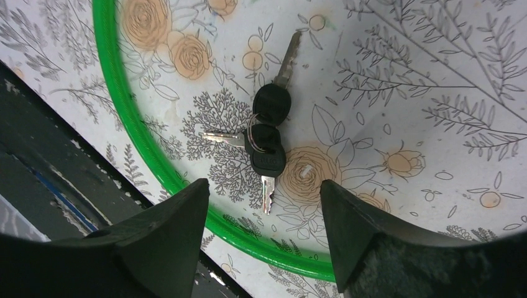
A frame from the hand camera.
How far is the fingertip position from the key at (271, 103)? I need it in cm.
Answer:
4.7 cm
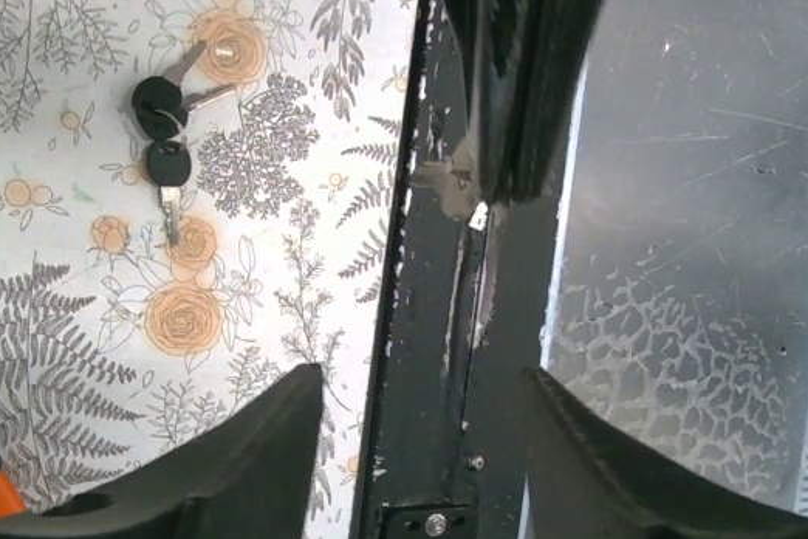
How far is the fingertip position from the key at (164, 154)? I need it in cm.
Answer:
25.0 cm
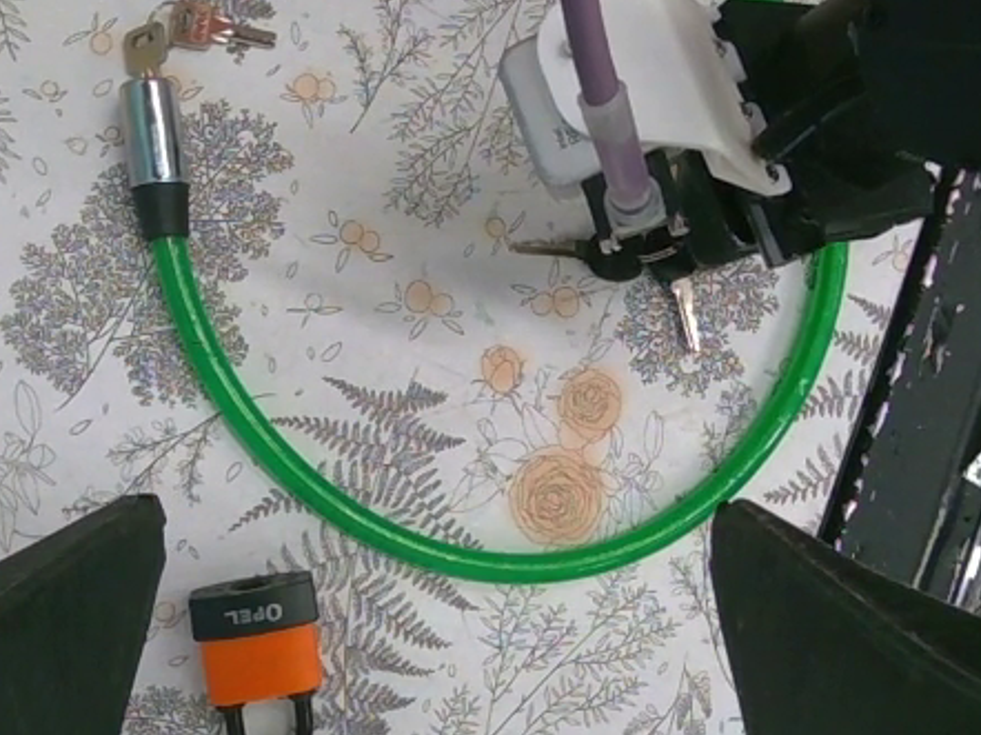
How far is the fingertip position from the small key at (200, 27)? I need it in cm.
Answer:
29.0 cm
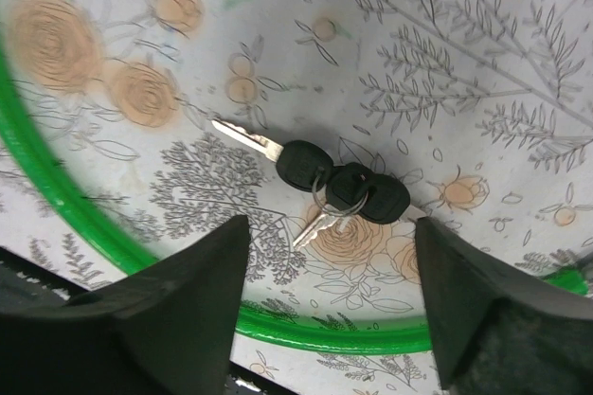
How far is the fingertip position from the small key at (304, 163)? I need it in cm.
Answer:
3.5 cm
